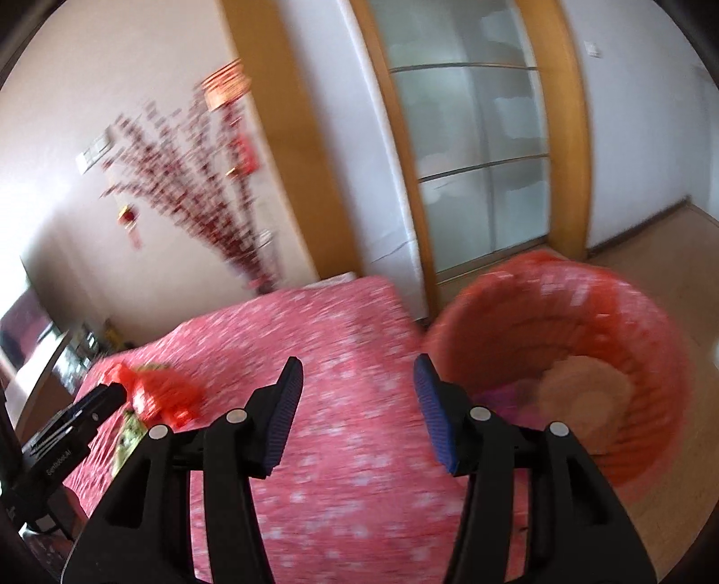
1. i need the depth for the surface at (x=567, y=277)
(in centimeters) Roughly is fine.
about 27 cm
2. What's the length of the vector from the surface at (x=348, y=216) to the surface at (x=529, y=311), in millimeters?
about 676 mm
